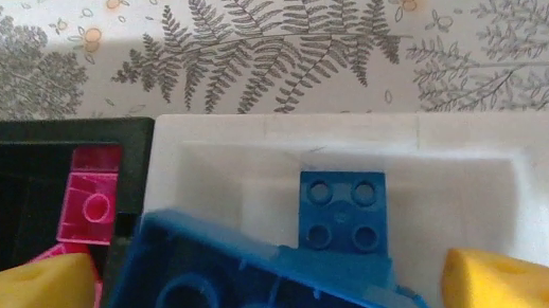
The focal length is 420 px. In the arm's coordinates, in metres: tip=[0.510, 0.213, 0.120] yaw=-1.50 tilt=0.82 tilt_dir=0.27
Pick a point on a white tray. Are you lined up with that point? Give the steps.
White tray: at (493, 179)
Spot straight below the gripper: (313, 271)
Error right in the image ≈ 0.064 m
Error up in the image ≈ 0.026 m
Image right, in the arm's axes = (cos(yaw), sin(yaw)) = (cos(-1.50), sin(-1.50)) = (0.071, -0.997)
Image up, in the arm's axes = (-sin(yaw), cos(yaw)) = (0.997, 0.071)
Move = error right × image right + error up × image up = 0.064 × (0.071, -0.997) + 0.026 × (0.997, 0.071) = (0.030, -0.062) m
Target = tip + move = (0.510, 0.213) + (0.030, -0.062) = (0.540, 0.151) m
Length of the move = √(0.030² + (-0.062)²) = 0.069 m
Lined up (within 0.02 m)? 0.069 ≥ 0.02, so no
